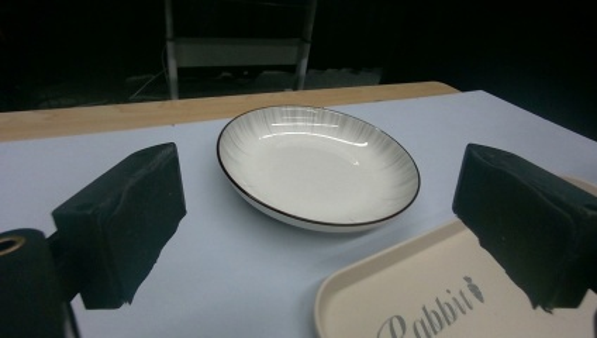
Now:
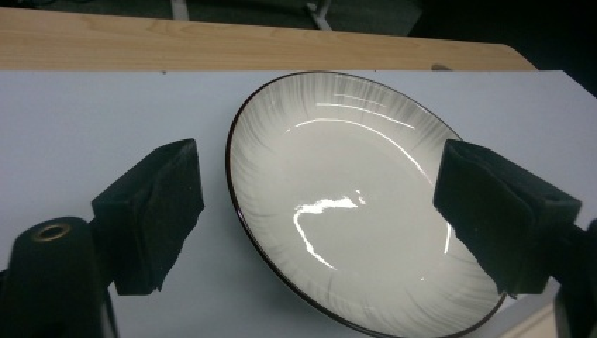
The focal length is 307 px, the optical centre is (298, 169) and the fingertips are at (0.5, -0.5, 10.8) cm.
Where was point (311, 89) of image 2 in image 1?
[272, 117]
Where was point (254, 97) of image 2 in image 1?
[231, 124]
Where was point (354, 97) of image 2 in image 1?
[303, 120]
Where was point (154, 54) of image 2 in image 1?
[164, 119]
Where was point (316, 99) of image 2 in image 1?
[276, 124]
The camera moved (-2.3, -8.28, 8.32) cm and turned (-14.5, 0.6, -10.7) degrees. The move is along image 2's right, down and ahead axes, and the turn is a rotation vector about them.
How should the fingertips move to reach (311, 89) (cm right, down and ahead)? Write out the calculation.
Match in image 1: (272, 117)
Lens distortion: small
Corrected for the turn = (272, 117) rotated by (14.5, -0.6, 10.7) degrees = (285, 27)
Shift in y = 27 - 89 = -62 px
Pixels from centre = 27 - 169 = -142 px
Depth = (focal length · move down - pixels from centre · move ahead) / shift = (307 · (-8.28) - (-142) · 8.32) / (-62) = (-2541.96 - (-1181.44)) / (-62) = -1360.52 / (-62) = 21.9 cm
Right of the camera = (x - centre x) · depth / focal length = (311 - 298) · 21.9 / 307 = 0.9 cm
Down from the camera = (y - centre y) · depth / focal length = (89 - 169) · 21.9 / 307 = -5.7 cm
Offset = (right, down, depth) - fingertips = (0.9, -5.7, 21.9) - (0.5, -0.5, 10.8) = (0.4, -5.2, 11.1) cm
Between the fingers? no
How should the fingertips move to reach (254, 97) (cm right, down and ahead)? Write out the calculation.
Match in image 1: (231, 124)
Lens distortion: small
Corrected for the turn = (231, 124) rotated by (14.5, -0.6, 10.7) degrees = (240, 27)
Shift in y = 27 - 97 = -70 px
Pixels from centre = 27 - 169 = -142 px
Depth = (focal length · move down - pixels from centre · move ahead) / shift = (307 · (-8.28) - (-142) · 8.32) / (-70) = (-2541.96 - (-1181.44)) / (-70) = -1360.52 / (-70) = 19.4 cm
Right of the camera = (x - centre x) · depth / focal length = (254 - 298) · 19.4 / 307 = -2.8 cm
Down from the camera = (y - centre y) · depth / focal length = (97 - 169) · 19.4 / 307 = -4.5 cm
Offset = (right, down, depth) - fingertips = (-2.8, -4.5, 19.4) - (0.5, -0.5, 10.8) = (-3.3, -4.0, 8.6) cm
Between the fingers? no
